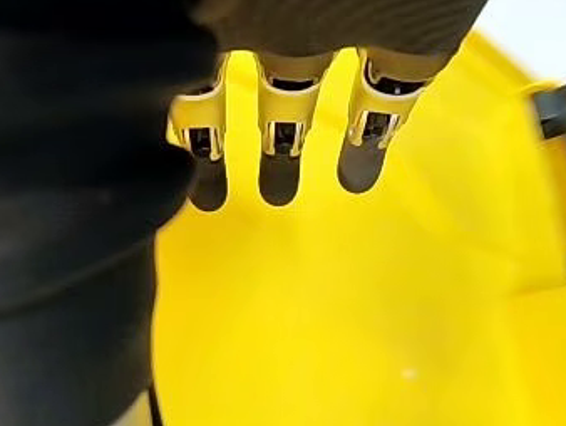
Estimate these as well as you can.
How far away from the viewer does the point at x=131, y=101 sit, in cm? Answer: 5.4 centimetres
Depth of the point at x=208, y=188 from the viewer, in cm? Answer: 15.6 centimetres
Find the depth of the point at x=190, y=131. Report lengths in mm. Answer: 140 millimetres
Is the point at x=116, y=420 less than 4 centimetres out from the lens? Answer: no
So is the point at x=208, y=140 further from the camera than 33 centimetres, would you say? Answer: no
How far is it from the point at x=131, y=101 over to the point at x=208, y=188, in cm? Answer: 10.2 centimetres
